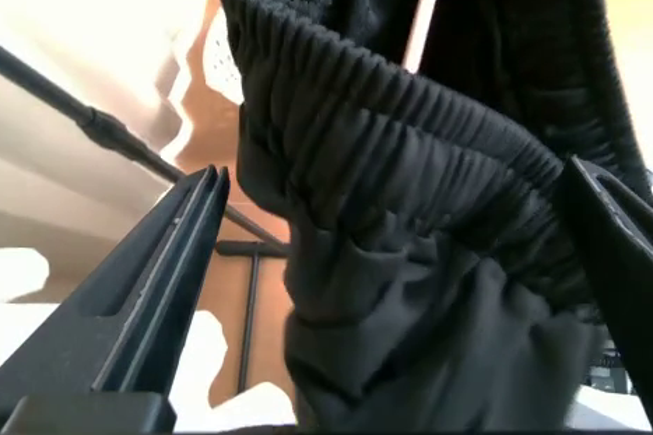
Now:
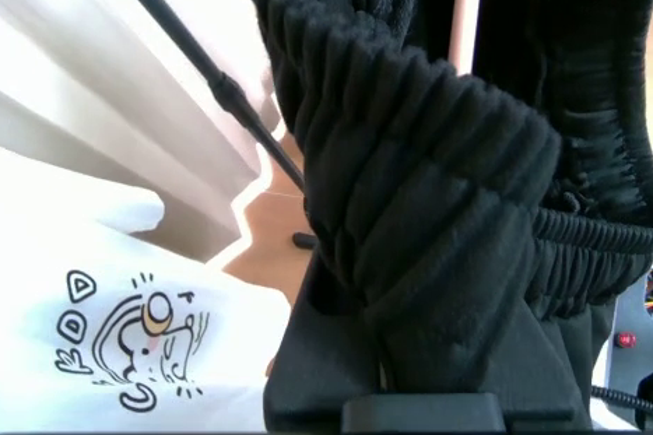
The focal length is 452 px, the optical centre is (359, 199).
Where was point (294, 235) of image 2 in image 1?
[217, 245]
